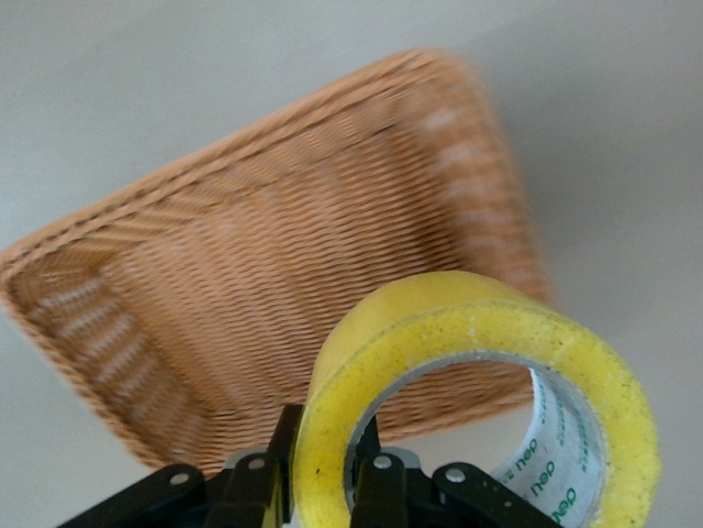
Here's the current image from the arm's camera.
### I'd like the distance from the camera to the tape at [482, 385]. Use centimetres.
Looks like 31.7 centimetres.

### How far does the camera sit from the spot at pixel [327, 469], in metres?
Maybe 0.123 metres.

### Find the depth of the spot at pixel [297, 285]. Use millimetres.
The spot at pixel [297, 285] sits about 332 millimetres away.

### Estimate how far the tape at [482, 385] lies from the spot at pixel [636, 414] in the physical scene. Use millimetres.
201 millimetres or so.

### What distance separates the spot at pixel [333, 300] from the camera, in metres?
I'd estimate 0.336 metres.

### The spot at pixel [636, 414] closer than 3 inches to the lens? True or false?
false

